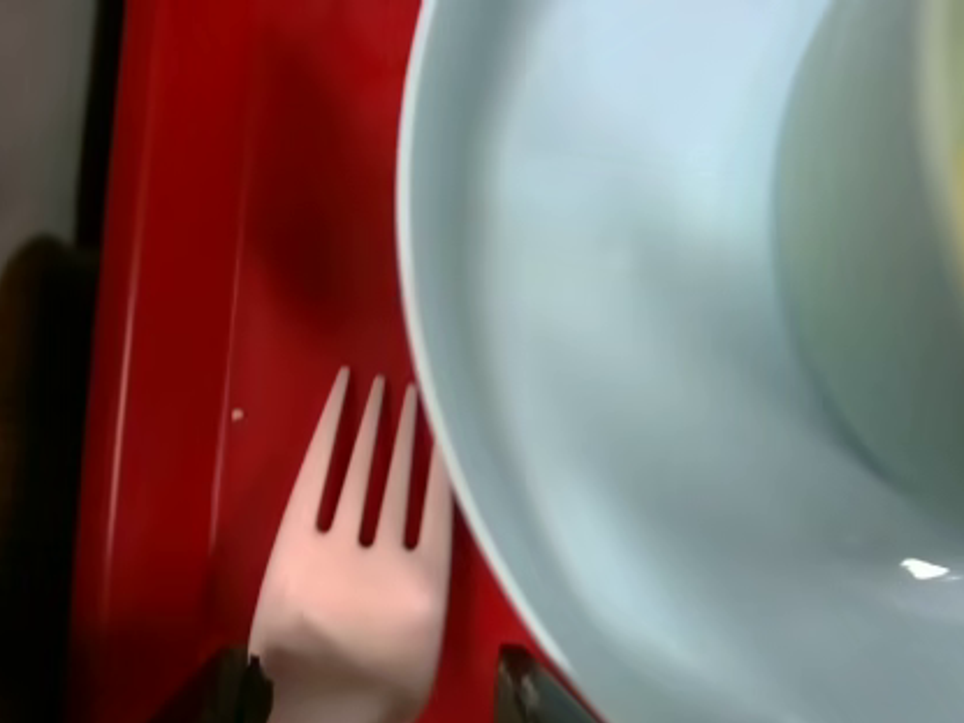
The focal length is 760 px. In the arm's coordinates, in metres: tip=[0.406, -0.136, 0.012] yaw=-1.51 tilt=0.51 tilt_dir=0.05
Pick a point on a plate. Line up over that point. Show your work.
Plate: at (837, 659)
Spot straight below the gripper: (370, 666)
Error right in the picture ≈ 0.069 m
Error up in the picture ≈ 0.000 m
Picture right, in the arm's axes = (cos(yaw), sin(yaw)) = (cos(-1.51), sin(-1.51)) = (0.061, -0.998)
Picture up, in the arm's axes = (-sin(yaw), cos(yaw)) = (0.998, 0.061)
Move = error right × picture right + error up × picture up = 0.069 × (0.061, -0.998) + 0.000 × (0.998, 0.061) = (0.004, -0.069) m
New position = tip + move = (0.406, -0.136) + (0.004, -0.069) = (0.410, -0.205) m
Distance to move = √(0.004² + (-0.069)²) = 0.069 m
Lined up already (within 0.02 m)? 0.069 ≥ 0.02, so no
